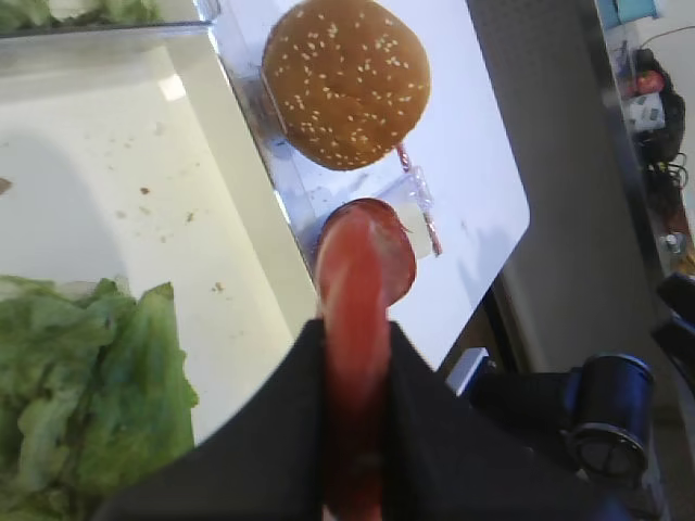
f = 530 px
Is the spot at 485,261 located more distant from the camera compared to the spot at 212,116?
Yes
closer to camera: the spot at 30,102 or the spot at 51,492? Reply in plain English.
The spot at 51,492 is closer to the camera.
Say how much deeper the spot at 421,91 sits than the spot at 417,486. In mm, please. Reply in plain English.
Around 212 millimeters deeper.
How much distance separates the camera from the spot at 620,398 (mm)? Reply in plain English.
That's 451 millimeters.
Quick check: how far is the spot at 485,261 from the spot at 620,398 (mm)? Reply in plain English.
Approximately 175 millimeters.
